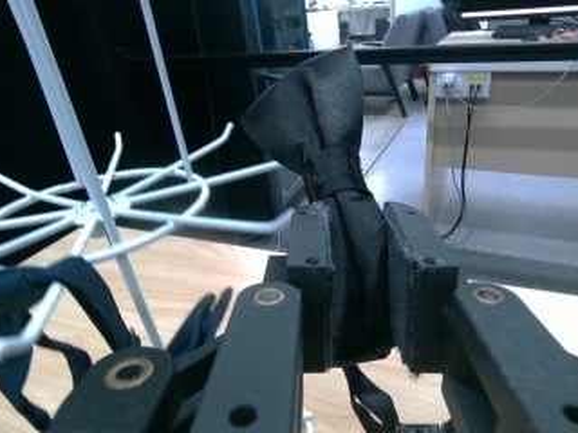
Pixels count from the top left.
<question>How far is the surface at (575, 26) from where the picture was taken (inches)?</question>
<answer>54 in</answer>
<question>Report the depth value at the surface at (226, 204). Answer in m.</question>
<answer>1.64 m</answer>
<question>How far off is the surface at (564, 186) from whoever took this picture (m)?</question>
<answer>1.86 m</answer>
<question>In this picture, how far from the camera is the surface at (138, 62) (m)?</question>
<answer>1.31 m</answer>
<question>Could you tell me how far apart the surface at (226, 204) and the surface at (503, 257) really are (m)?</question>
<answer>1.12 m</answer>
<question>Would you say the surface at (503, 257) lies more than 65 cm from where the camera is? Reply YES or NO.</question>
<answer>YES</answer>
